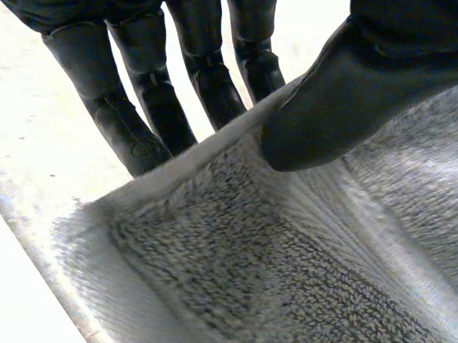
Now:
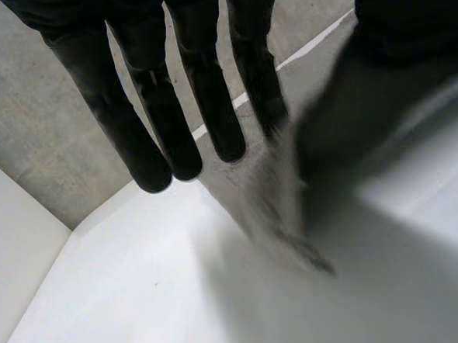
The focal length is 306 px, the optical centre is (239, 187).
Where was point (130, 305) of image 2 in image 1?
out of view
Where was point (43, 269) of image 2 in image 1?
out of view
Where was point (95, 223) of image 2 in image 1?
out of view
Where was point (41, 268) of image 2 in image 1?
out of view
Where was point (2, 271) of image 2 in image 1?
out of view
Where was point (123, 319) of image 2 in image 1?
out of view
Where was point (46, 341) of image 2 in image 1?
out of view
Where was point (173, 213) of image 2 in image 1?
out of view
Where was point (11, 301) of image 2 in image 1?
out of view
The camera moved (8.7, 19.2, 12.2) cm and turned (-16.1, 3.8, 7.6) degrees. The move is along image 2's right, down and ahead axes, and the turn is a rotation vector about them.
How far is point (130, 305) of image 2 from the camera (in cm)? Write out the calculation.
In image 1: out of view, so can't triangulate
Depth ~ 21.1 cm
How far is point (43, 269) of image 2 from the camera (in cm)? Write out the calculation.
In image 1: out of view, so can't triangulate
Depth ~ 47.0 cm
